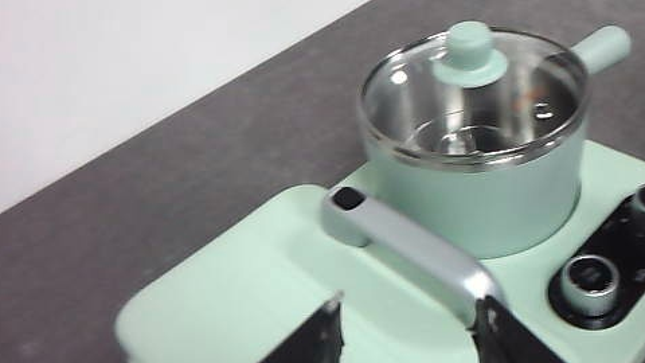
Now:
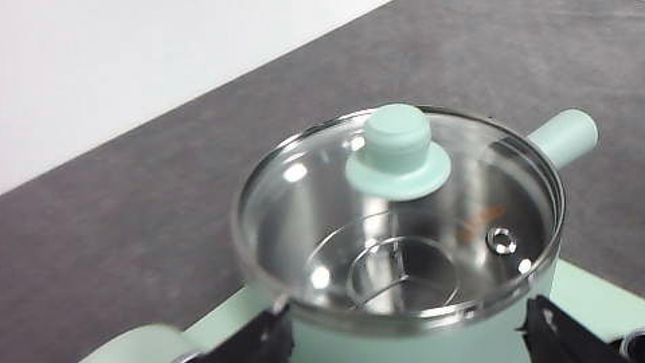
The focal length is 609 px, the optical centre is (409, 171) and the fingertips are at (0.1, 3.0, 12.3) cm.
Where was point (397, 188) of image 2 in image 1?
[468, 79]
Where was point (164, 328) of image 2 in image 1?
[314, 186]
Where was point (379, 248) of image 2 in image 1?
[457, 136]
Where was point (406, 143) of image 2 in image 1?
[475, 46]
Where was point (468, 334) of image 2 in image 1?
[518, 170]
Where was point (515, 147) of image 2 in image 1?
[555, 51]
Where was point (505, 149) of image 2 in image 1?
[547, 54]
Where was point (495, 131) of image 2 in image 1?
[541, 42]
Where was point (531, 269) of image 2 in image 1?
[561, 129]
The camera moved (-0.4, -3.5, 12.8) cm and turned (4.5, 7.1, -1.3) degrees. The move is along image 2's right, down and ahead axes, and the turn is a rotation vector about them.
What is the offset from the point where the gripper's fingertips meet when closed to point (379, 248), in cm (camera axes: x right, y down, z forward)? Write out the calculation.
In image 1: (457, 136)
Lens distortion: small
Without the rotation = (457, 136) rotated by (-4.5, -7.1, 1.3) degrees = (382, 184)
Shift in y = 184 - 248 = -64 px
Pixels from centre = 184 - 171 = 13 px
Depth = (focal length · move down - pixels from centre · move ahead) / shift = (609 · (-3.5) - 13 · 12.8) / (-64) = (-2131.5 - 166.4) / (-64) = -2297.9 / (-64) = 35.9 cm
Right of the camera = (x - centre x) · depth / focal length = (379 - 409) · 35.9 / 609 = -1.8 cm
Down from the camera = (y - centre y) · depth / focal length = (248 - 171) · 35.9 / 609 = 4.5 cm
From the fingertips = (right, down, depth) - fingertips = (-1.8, 4.5, 35.9) - (0.1, 3.0, 12.3) = (-1.9, 1.5, 23.6) cm
Between the fingers? no
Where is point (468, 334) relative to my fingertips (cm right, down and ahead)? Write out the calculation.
In image 1: (518, 170)
Lens distortion: small
Without the rotation = (518, 170) rotated by (-4.5, -7.1, 1.3) degrees = (441, 219)
Shift in y = 219 - 334 = -115 px
Pixels from centre = 219 - 171 = 48 px
Depth = (focal length · move down - pixels from centre · move ahead) / shift = (609 · (-3.5) - 48 · 12.8) / (-115) = (-2131.5 - 614.4) / (-115) = -2745.9 / (-115) = 23.9 cm
Right of the camera = (x - centre x) · depth / focal length = (468 - 409) · 23.9 / 609 = 2.3 cm
Down from the camera = (y - centre y) · depth / focal length = (334 - 171) · 23.9 / 609 = 6.4 cm
From the fingertips = (right, down, depth) - fingertips = (2.3, 6.4, 23.9) - (0.1, 3.0, 12.3) = (2.2, 3.4, 11.6) cm
Between the fingers? no
